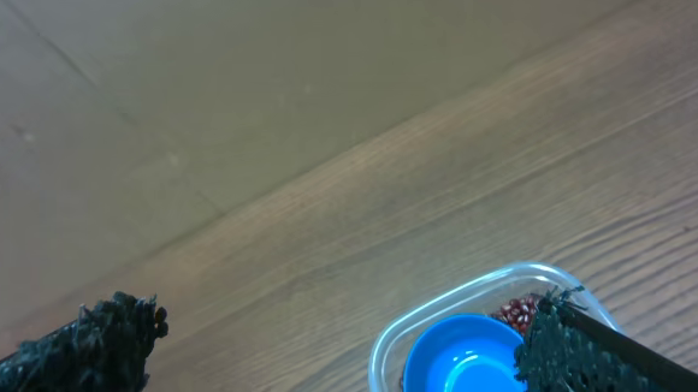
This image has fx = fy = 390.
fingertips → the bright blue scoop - 235 mm
